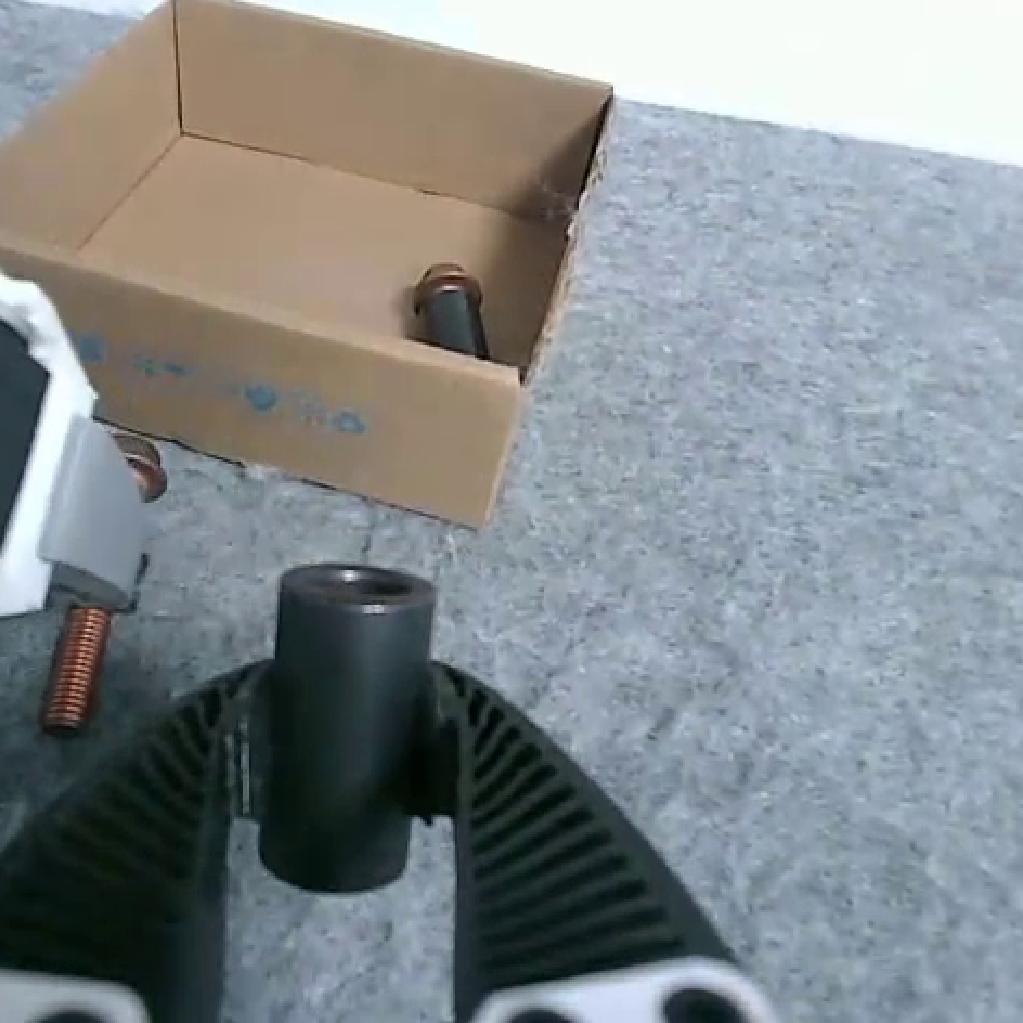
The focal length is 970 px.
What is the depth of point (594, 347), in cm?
30.3
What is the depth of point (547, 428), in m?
0.277
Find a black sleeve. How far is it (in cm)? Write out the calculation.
Pixel: (345, 709)
Opposite edges: (253, 708), (427, 746)
Size in the image = sqrt((427 - 253)^2 + (746 - 708)^2) = 178 px
Real size ≈ 2.2 cm
Depth = focal length * real size / size in the image = 970 * 2.2 / 178 = 12.0 cm
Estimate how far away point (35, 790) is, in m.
0.196
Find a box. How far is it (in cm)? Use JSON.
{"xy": [330, 406], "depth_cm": 23.1}
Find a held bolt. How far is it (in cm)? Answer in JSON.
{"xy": [83, 662], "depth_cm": 20.8}
